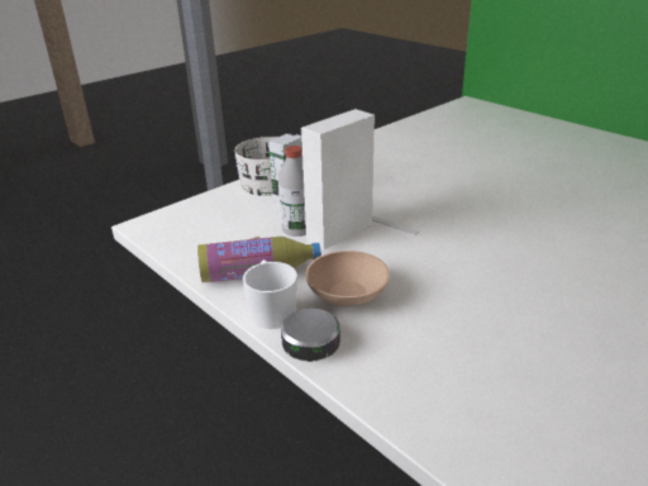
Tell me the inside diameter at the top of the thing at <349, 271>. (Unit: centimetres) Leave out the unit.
13

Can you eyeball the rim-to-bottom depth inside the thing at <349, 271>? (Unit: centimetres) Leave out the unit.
4

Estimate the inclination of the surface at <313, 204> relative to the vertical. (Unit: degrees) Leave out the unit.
0

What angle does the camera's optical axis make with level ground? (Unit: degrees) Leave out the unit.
31

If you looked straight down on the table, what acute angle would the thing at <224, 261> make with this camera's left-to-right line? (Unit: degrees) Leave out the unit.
10

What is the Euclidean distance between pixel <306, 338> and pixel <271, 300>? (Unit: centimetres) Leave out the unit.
8

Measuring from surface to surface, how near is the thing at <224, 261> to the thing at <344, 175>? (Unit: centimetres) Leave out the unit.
4

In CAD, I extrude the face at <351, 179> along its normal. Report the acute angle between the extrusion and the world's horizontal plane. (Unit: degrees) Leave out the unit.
0

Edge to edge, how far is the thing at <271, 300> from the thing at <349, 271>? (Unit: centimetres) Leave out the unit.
2

